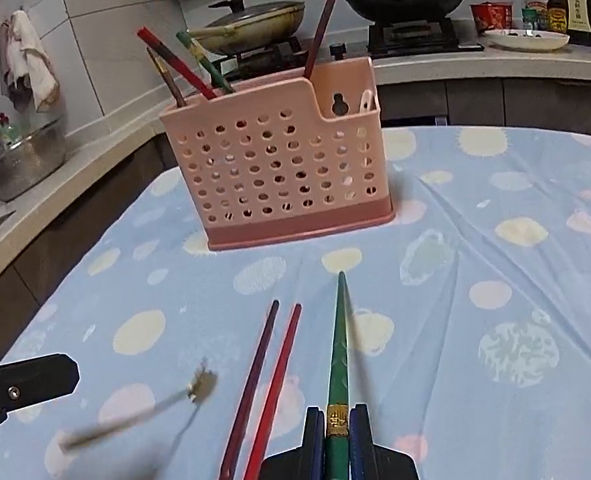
At which pixel can you see a pink perforated utensil holder, and how far away, in inches? If it isn't there, say 'N/A'. (x=286, y=169), 13.9 in
Point to a dark red chopstick, then give the depth in inches. If it isn't there, say 'N/A'. (x=251, y=387), 9.7 in
